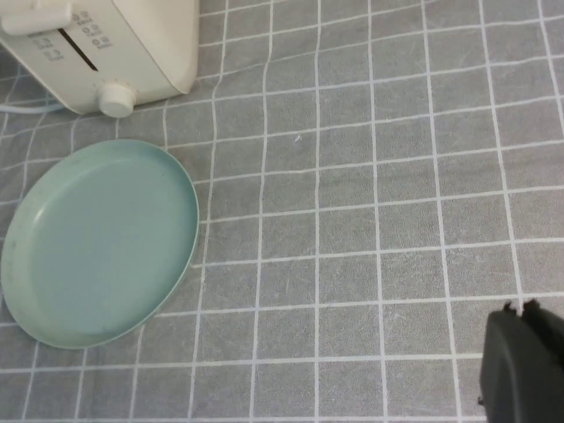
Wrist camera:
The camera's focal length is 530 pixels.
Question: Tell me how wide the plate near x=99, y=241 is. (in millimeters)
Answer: 192 millimeters.

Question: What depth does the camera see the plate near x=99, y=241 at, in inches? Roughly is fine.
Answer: 19 inches.

